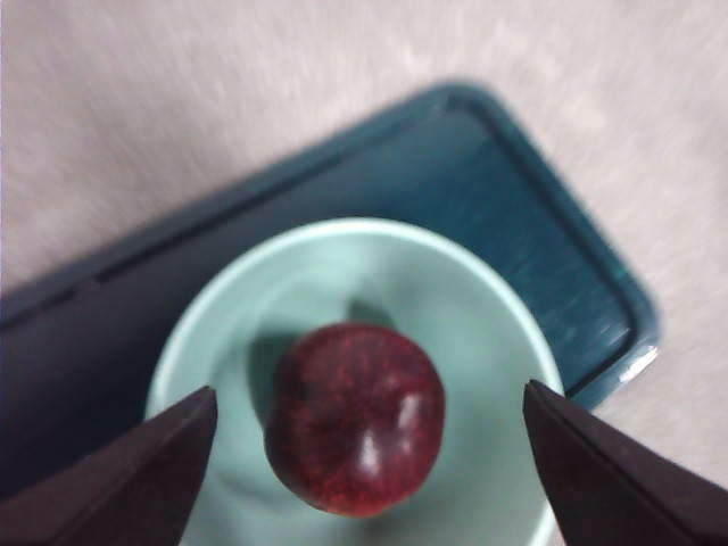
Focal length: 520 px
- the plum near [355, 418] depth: 0.148 metres
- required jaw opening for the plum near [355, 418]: 0.054 metres
